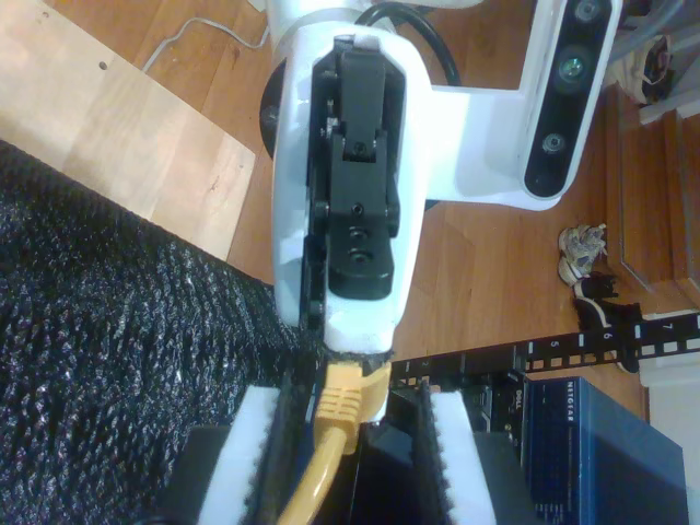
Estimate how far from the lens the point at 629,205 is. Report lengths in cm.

Depth: 316.4cm.

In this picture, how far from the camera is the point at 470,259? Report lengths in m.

That's 2.445m.

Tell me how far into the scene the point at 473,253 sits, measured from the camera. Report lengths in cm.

The point at 473,253 sits about 246.6cm away.

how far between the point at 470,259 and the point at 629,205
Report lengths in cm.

Approximately 115.5cm.

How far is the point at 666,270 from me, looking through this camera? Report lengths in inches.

It's roughly 122.1in from the lens.

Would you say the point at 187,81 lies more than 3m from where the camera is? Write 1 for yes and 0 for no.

0

